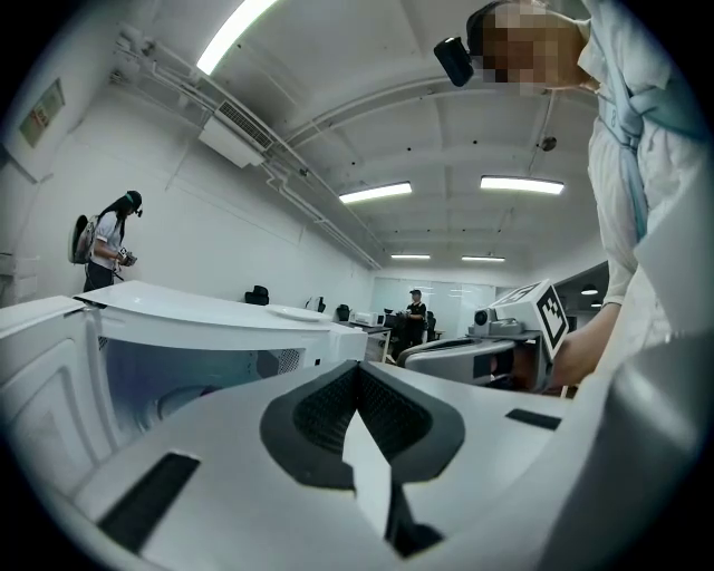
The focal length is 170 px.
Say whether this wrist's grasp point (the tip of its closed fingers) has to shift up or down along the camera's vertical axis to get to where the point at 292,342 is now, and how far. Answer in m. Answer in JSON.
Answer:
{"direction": "down", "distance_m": 0.044}

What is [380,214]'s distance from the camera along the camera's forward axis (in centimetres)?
453.8

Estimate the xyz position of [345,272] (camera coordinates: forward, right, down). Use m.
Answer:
(5.193, -0.355, -0.306)

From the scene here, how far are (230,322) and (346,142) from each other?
3164mm

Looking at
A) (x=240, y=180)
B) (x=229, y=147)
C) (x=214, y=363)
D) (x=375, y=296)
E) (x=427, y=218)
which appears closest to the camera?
(x=214, y=363)

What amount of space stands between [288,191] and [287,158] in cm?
58.9

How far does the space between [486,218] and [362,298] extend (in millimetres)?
4789

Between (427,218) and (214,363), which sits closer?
(214,363)

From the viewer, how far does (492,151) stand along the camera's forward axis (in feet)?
5.881

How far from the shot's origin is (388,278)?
642.5 cm

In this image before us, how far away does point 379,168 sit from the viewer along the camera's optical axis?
283.3cm

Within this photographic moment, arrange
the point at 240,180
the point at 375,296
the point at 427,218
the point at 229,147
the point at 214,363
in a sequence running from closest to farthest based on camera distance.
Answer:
the point at 214,363 < the point at 229,147 < the point at 240,180 < the point at 427,218 < the point at 375,296

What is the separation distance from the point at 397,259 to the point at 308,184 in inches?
174.51

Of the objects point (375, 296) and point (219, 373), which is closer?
point (219, 373)

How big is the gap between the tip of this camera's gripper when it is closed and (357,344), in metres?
0.245

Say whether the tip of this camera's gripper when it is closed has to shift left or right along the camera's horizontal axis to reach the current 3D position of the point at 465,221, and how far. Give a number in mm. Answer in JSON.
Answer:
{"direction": "right", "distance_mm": 2980}

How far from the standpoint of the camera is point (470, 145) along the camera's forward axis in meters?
1.866

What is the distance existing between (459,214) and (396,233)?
2.175m

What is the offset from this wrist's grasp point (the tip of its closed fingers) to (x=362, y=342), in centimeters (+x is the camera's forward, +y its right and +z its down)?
(24.3, 0.3, 7.8)

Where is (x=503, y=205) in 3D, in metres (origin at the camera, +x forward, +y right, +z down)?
(2.933, 3.355, -1.758)

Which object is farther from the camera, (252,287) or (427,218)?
(427,218)

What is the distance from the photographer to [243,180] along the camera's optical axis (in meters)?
2.265

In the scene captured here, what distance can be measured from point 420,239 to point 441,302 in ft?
7.519

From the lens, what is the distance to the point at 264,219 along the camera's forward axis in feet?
9.092

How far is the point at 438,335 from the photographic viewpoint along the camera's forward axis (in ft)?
16.811

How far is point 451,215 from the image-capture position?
3.929 metres

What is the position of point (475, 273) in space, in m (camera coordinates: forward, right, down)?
(5.117, 4.104, -0.301)
